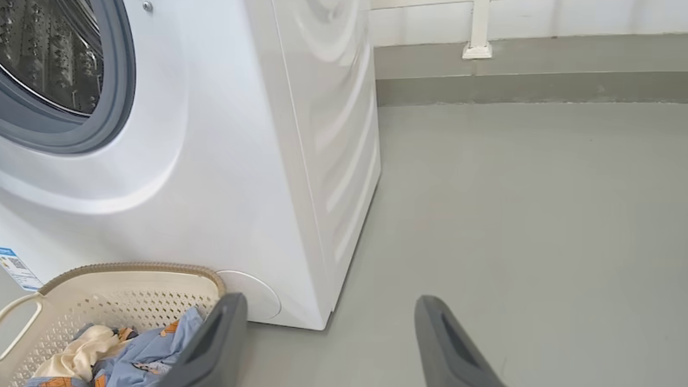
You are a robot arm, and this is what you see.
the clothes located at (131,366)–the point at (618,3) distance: 132 cm
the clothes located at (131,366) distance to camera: 47 cm
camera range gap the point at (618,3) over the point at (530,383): 64 cm
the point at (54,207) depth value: 55 cm
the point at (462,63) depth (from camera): 114 cm
